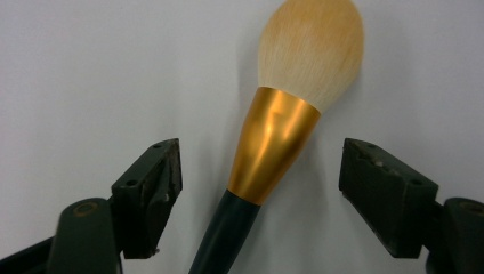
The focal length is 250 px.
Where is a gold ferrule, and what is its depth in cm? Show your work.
Position in the image: (281, 119)
Opposite edges: (241, 198), (292, 95)
Size in pixels = √((292 - 241)² + (198 - 95)²) = 115 px
Actual size ≈ 5.2 cm
Depth = focal length · actual size / size in pixels = 250 · 5.2 / 115 = 11.3 cm
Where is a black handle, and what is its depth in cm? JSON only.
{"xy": [235, 214], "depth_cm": 10.3}
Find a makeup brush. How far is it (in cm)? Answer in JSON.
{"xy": [312, 38], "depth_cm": 11.0}
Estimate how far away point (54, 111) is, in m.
0.15
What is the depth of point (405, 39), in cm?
13.5
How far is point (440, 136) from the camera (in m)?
0.13
